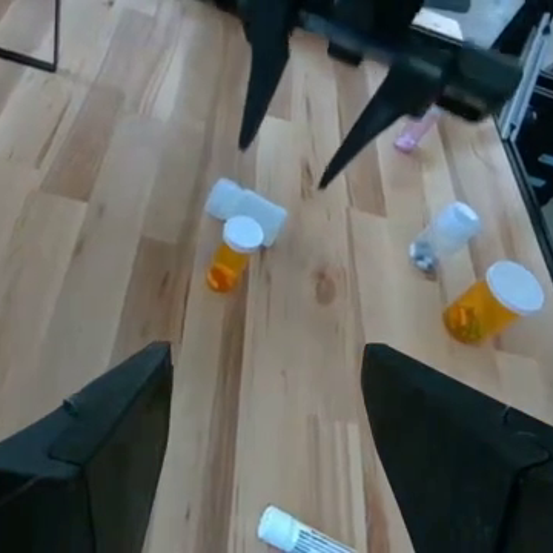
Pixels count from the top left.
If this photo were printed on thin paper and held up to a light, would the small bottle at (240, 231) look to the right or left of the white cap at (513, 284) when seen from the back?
right
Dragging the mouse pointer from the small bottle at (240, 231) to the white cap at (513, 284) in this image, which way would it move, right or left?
right
